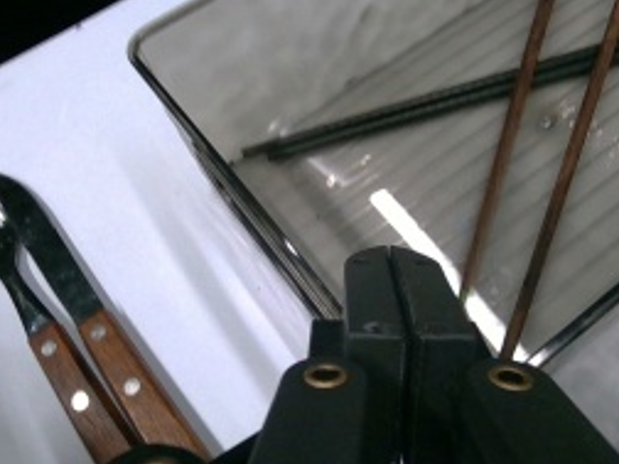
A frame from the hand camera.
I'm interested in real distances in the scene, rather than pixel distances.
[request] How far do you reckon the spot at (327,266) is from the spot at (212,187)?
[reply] approximately 0.067 m
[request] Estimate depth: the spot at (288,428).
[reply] approximately 0.060 m
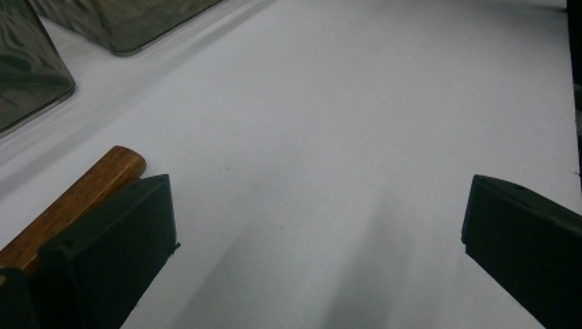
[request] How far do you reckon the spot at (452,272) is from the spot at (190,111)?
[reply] approximately 0.152 m
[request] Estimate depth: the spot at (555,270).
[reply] approximately 0.057 m
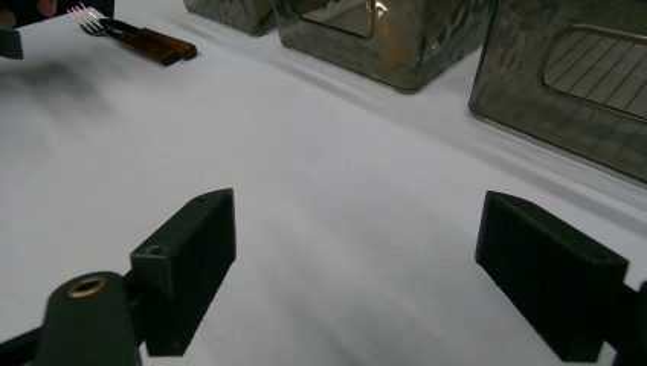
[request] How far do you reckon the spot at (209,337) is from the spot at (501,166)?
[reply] approximately 0.163 m
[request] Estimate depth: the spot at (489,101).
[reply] approximately 0.192 m
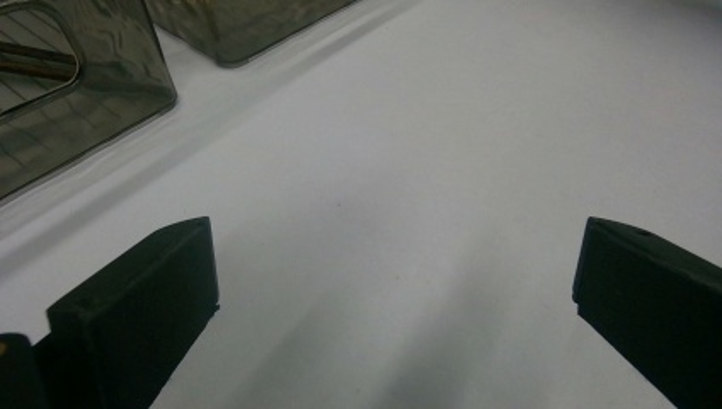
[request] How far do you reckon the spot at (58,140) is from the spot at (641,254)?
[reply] approximately 0.193 m
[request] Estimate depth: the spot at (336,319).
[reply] approximately 0.131 m
